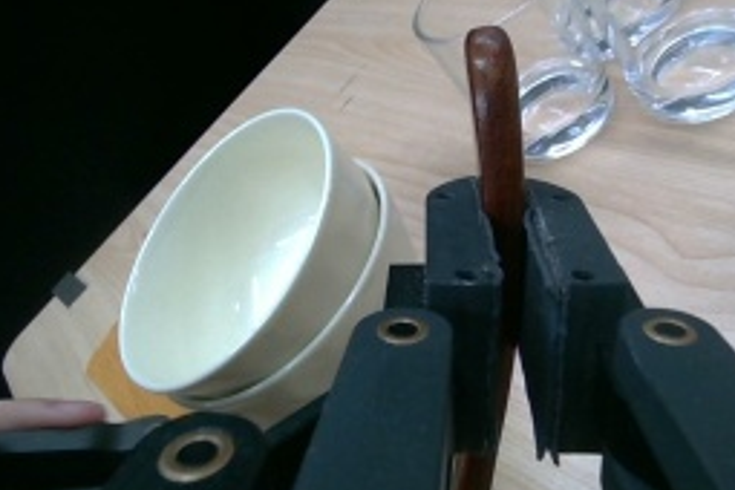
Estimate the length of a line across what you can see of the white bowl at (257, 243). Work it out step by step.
Actual size ≈ 11.1 cm
Edges: (139, 384), (342, 152)
Size in pixels = √((342 − 139)² + (384 − 152)²) = 308 px
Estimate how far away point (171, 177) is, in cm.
53.7
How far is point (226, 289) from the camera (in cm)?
28.5
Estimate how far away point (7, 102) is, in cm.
97.1
